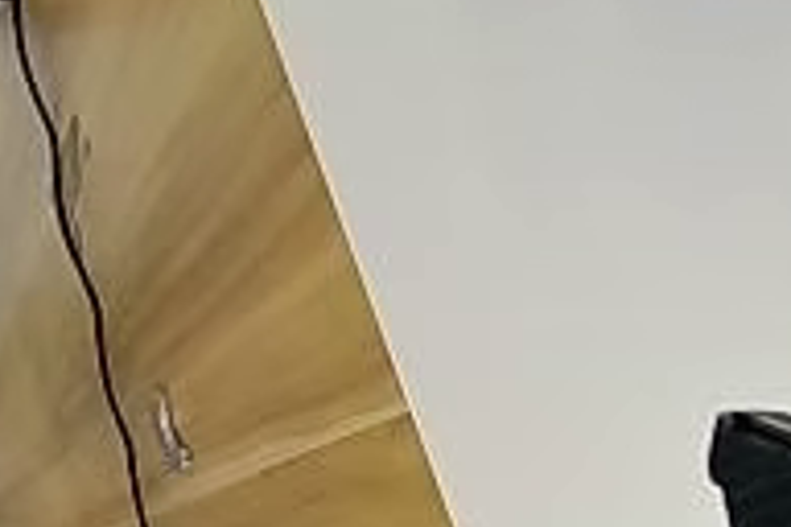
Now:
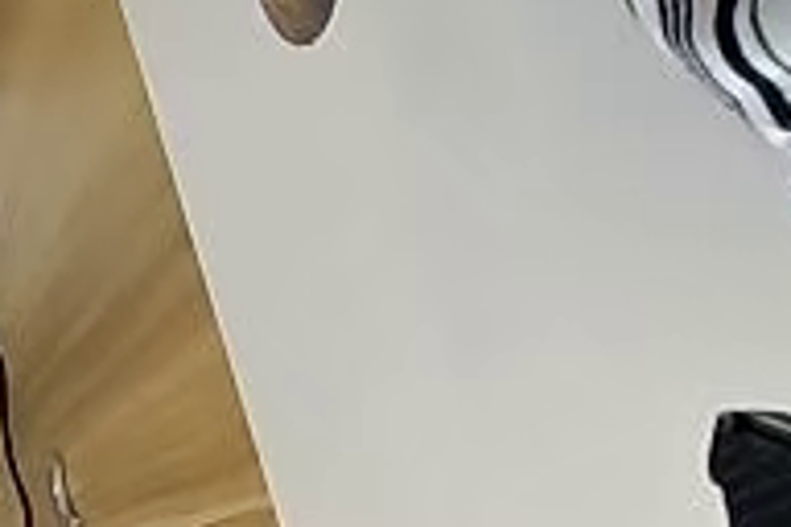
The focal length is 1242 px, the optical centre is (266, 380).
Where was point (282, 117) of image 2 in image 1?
[416, 5]
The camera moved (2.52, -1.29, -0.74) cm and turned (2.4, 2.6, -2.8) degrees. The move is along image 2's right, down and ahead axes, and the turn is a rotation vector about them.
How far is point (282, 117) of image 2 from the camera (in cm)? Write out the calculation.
Match in image 1: (416, 5)
Lens distortion: small
Corrected for the turn = (416, 5) rotated by (-2.4, -2.6, 2.8) degrees = (374, 69)
Shift in x = 374 - 282 = 92 px
Pixels from centre = 374 - 266 = 108 px
Depth = (focal length · move right - pixels from centre · move ahead) / shift = (1242 · 2.52 - 108 · (-0.74)) / 92 = (3129.84 - (-79.92)) / 92 = 3209.76 / 92 = 34.9 cm
